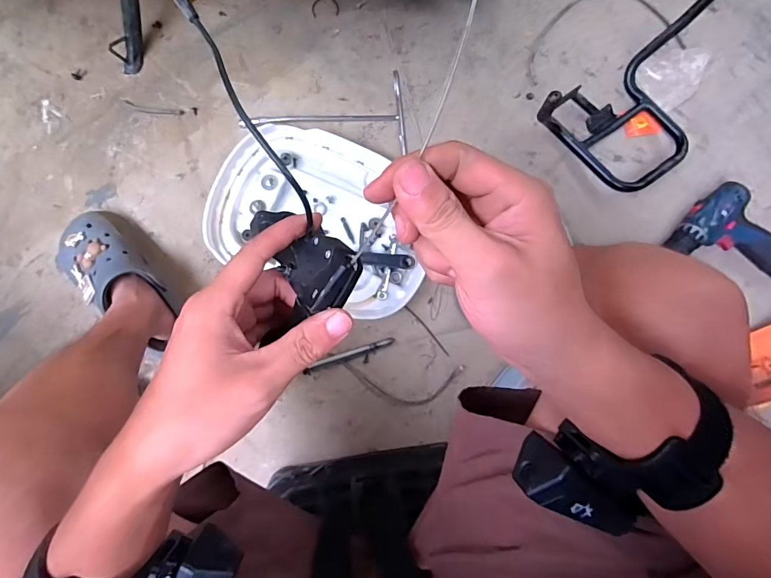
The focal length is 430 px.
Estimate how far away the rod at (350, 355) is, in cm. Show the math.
Opposite edges: (305, 368), (395, 340)
Actual size across the view ≈ 15.0 cm
Size in pixels = √((395 - 305)² + (368 - 340)²) = 94 px
Distance from the camera = focal length · actual size / size in pixels = 430 · 15.0 / 94 = 68.6 cm
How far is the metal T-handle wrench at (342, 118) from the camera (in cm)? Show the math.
Opposite edges: (255, 124), (399, 75)
Actual size across the view ≈ 26.4 cm
Size in pixels = √((399 - 255)² + (124 - 75)²) = 152 px
Distance from the camera = focal length · actual size / size in pixels = 430 · 26.4 / 152 = 74.7 cm
